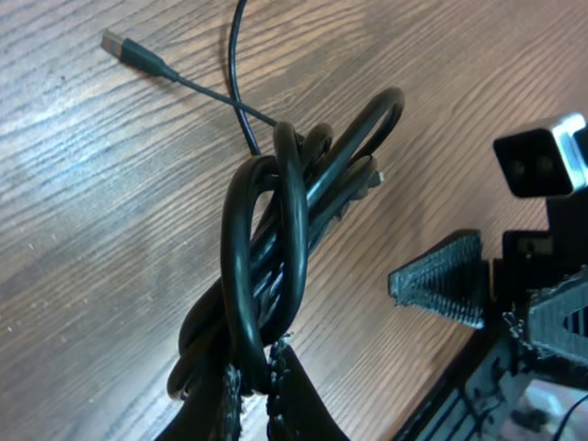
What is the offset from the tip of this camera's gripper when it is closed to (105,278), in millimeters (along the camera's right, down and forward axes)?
(-108, 2, 143)

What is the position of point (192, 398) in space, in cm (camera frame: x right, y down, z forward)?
(-1.7, 2.9, 6.4)

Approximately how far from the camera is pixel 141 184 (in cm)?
25.0

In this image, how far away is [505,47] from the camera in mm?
450

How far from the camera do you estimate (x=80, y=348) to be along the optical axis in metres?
0.23

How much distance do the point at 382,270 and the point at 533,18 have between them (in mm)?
362

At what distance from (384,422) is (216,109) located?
0.30 metres

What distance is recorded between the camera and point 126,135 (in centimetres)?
24.6

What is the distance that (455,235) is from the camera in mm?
275

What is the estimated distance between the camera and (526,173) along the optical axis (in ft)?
0.81

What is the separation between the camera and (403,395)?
365 millimetres

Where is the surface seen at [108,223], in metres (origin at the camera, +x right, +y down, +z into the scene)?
(-0.116, 0.002, 0.239)

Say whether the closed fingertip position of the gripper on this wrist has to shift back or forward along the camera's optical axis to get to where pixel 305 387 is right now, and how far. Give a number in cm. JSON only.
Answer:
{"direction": "back", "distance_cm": 2.5}

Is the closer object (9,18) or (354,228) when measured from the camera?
(9,18)

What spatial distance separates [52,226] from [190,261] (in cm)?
8.7

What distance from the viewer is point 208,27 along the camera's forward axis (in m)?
0.28

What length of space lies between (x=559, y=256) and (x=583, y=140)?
0.07 meters

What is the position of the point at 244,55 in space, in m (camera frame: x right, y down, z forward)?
(-0.037, -0.121, 0.289)

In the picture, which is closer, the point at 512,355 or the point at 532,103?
the point at 512,355

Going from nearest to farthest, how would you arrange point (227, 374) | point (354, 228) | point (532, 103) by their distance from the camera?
point (227, 374) → point (354, 228) → point (532, 103)

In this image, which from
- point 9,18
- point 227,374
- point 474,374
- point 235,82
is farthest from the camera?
point 474,374

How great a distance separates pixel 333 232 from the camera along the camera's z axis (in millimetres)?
328

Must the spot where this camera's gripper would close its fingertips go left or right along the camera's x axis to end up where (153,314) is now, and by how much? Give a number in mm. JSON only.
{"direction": "left", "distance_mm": 83}

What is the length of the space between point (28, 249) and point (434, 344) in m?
0.35

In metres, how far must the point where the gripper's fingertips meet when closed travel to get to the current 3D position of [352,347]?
0.26

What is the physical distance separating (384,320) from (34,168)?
0.952ft

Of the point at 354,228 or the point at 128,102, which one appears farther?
the point at 354,228
